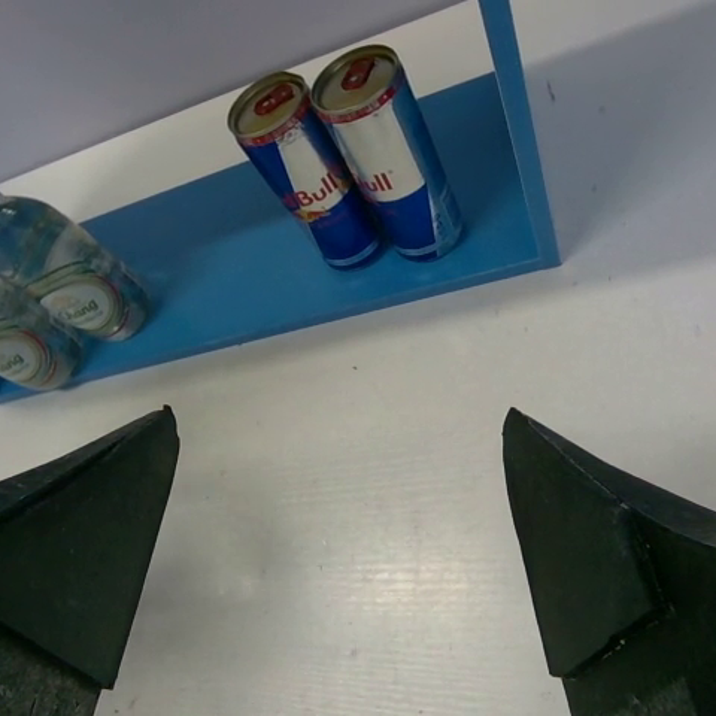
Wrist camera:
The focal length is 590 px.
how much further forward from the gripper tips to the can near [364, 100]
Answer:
Approx. 0.209 meters.
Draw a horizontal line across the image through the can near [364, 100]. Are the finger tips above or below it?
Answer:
Below.
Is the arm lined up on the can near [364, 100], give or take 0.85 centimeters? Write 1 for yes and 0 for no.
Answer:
0
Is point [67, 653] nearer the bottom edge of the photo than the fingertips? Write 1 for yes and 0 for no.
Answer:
1.
